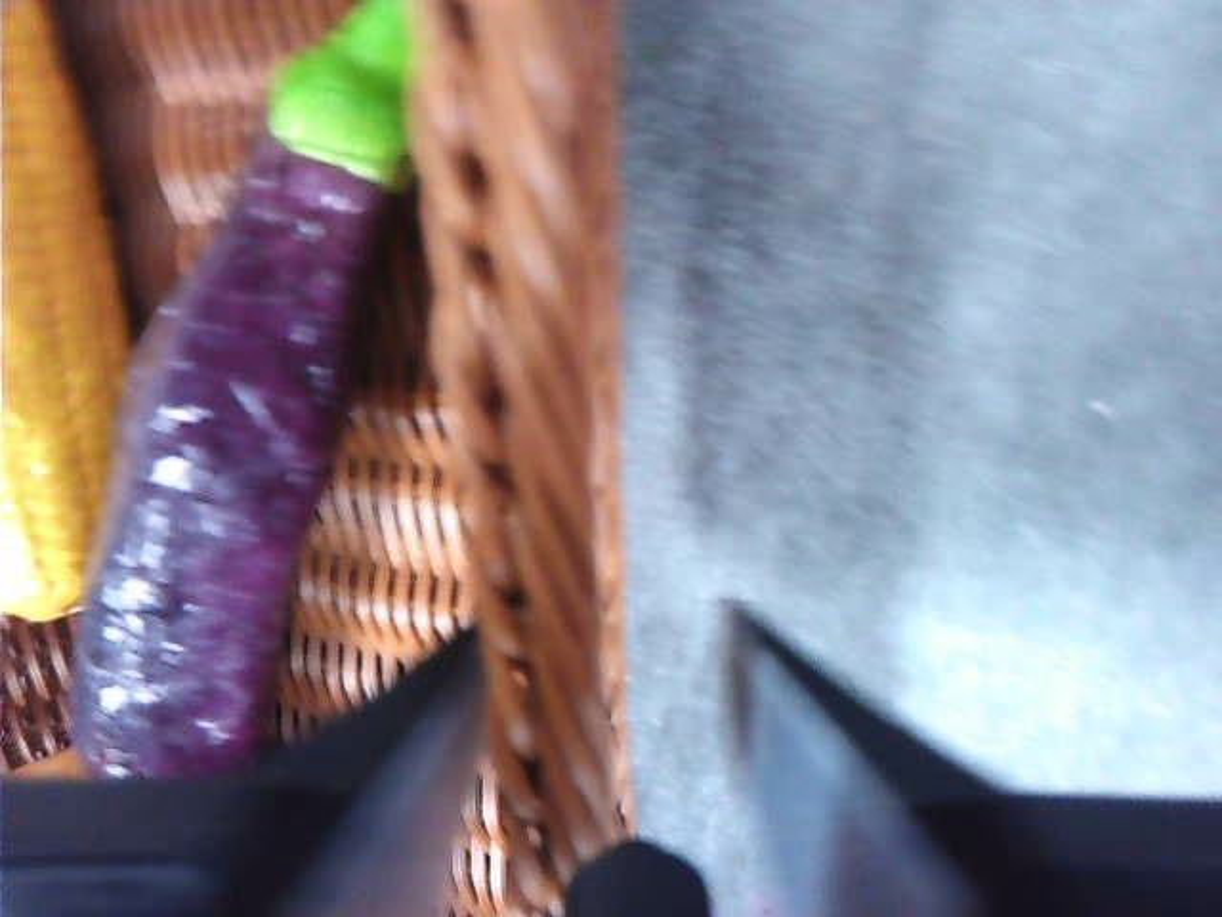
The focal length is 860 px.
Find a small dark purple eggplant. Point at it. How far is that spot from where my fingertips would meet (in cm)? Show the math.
Where the fingertips would meet: at (633, 662), depth ≈ 12.3 cm
Small dark purple eggplant: at (220, 459), depth ≈ 12.7 cm
Ahead = object depth - fingertip depth = 12.7 - 12.3 = 0.4 cm
Right of the fingertips ≈ -6.1 cm
Down from the fingertips ≈ -2.9 cm
Total distance = √(ahead² + right² + down²) = √(0.4² + (-6.1)² + (-2.9)²) = 6.8 cm
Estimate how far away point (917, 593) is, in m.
0.140
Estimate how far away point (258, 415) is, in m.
0.125
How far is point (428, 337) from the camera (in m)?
0.145
